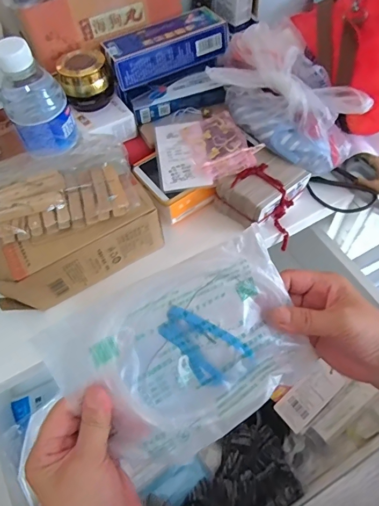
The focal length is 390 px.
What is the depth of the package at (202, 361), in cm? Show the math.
Edge pixels: (63, 395), (282, 281)
Actual span: about 19.5 cm
Span in the image = sqrt((282 - 63)^2 + (395 - 281)^2) = 247 px
Depth = focal length * actual span / span in the image = 390 * 19.5 / 247 = 30.8 cm
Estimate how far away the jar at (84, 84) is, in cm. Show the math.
Edge pixels: (84, 49), (84, 111)
Actual span: about 7.8 cm
Span in the image = 111 - 49 = 62 px
Depth = focal length * actual span / span in the image = 390 * 7.8 / 62 = 49.1 cm
